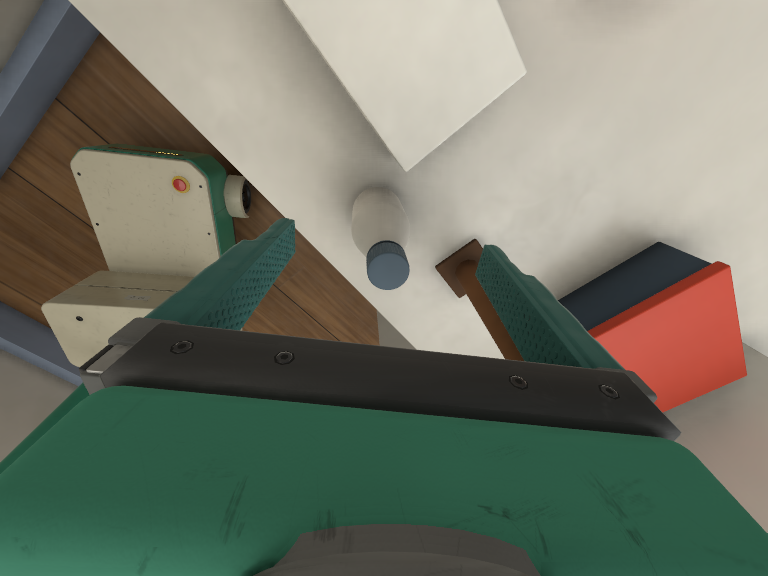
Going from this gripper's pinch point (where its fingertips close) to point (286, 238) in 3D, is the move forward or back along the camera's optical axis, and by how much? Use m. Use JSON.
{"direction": "back", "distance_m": 0.025}

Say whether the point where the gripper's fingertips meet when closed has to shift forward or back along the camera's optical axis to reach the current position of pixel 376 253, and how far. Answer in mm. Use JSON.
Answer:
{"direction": "back", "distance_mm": 30}

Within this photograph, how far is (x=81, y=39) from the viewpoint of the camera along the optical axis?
2.675 ft

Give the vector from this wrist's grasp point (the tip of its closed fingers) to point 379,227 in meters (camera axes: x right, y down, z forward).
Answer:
(-0.007, -0.014, -0.002)

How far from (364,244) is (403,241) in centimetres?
2.8

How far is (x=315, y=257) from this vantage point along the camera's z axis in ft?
4.050

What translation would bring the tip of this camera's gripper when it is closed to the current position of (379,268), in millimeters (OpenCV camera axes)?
(-6, 16, -30)

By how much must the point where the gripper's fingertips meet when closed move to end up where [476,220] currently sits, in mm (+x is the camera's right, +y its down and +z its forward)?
(91, -41, 96)

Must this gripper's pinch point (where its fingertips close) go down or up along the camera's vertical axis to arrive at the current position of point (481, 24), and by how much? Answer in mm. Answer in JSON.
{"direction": "up", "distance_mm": 116}

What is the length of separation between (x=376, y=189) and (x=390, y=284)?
0.120m

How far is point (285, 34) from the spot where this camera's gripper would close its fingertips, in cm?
17.7

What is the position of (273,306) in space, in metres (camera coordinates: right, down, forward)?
(-0.498, 0.083, 1.339)

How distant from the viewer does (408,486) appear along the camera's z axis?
4.9cm

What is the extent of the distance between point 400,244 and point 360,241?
0.105 ft

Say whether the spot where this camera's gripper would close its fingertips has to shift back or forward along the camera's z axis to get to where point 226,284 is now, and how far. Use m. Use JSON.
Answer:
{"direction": "back", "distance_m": 0.089}

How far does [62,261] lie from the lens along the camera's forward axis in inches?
45.93

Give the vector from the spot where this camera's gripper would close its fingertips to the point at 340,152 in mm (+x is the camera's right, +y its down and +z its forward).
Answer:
(-42, -92, 55)

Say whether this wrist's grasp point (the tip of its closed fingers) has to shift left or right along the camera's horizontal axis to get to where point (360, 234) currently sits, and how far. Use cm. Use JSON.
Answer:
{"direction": "left", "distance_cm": 2.1}

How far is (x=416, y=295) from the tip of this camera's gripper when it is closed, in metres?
0.145

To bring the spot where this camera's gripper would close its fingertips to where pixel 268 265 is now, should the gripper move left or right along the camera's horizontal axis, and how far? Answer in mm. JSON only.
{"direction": "left", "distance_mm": 64}
